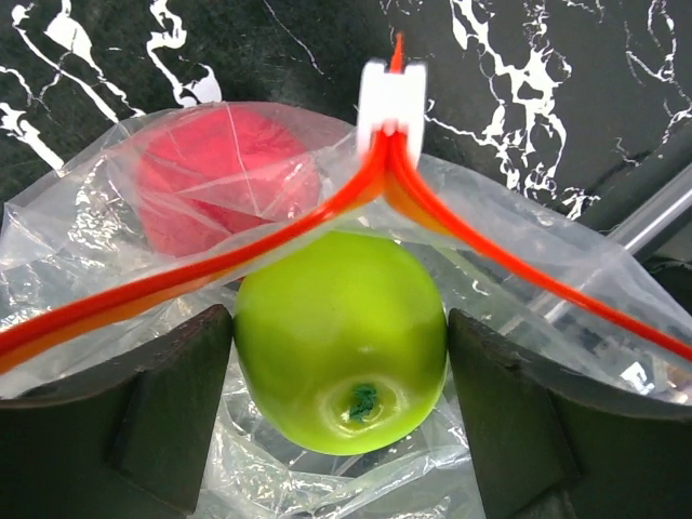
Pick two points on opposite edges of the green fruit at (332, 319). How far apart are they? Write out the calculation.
True span ~ 7.0 cm
Edge pixels: (298, 251), (393, 441)
Span in the image = sqrt((393 - 298)**2 + (441 - 251)**2) = 212 px
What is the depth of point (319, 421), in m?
0.131
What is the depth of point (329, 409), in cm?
12.9
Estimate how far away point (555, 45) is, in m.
0.242
